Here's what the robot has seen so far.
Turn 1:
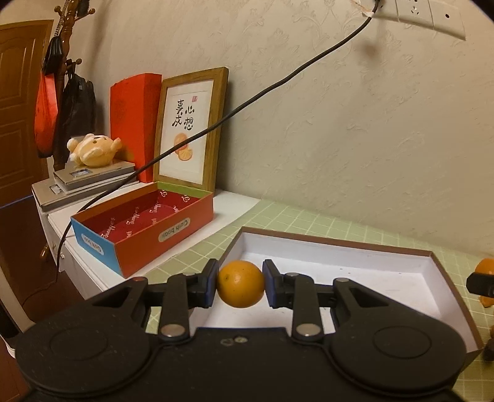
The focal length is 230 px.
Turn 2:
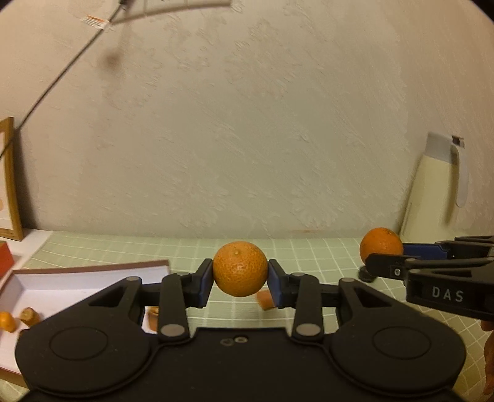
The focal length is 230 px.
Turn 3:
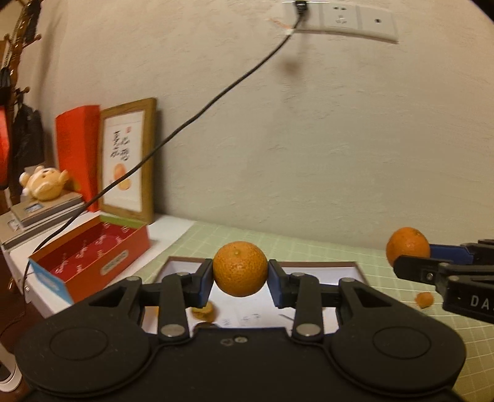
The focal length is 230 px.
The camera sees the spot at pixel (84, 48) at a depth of 58.9 cm.
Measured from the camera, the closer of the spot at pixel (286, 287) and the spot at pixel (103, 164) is the spot at pixel (286, 287).
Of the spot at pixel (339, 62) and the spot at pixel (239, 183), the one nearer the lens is the spot at pixel (339, 62).
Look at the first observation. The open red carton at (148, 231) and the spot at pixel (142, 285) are 24.5 cm apart.
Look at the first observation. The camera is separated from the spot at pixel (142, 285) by 9.0 cm.
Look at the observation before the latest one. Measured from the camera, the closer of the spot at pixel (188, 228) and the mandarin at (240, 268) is the mandarin at (240, 268).
